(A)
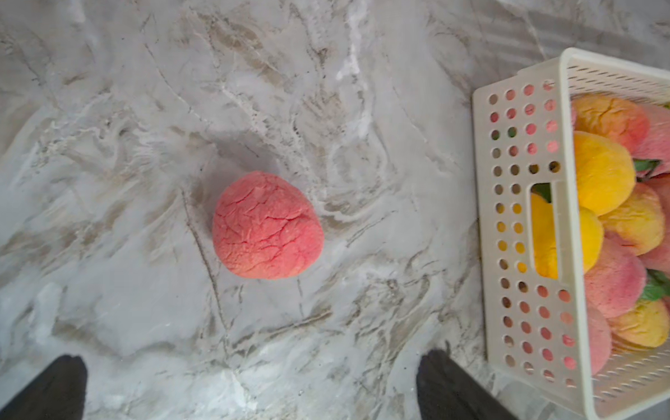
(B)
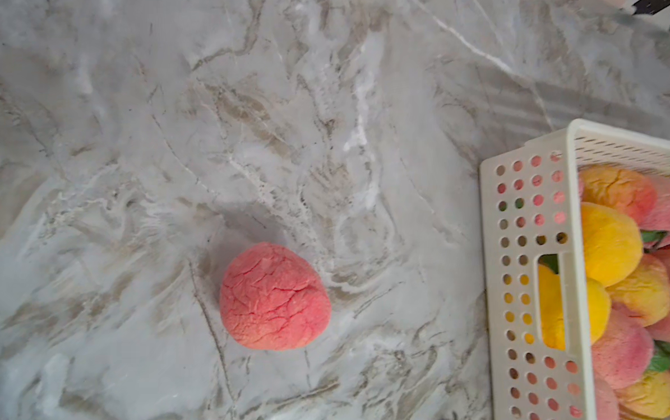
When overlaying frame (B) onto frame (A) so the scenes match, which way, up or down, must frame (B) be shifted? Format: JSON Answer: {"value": "up"}
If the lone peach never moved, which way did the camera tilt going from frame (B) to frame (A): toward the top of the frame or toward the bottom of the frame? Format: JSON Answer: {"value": "toward the bottom of the frame"}
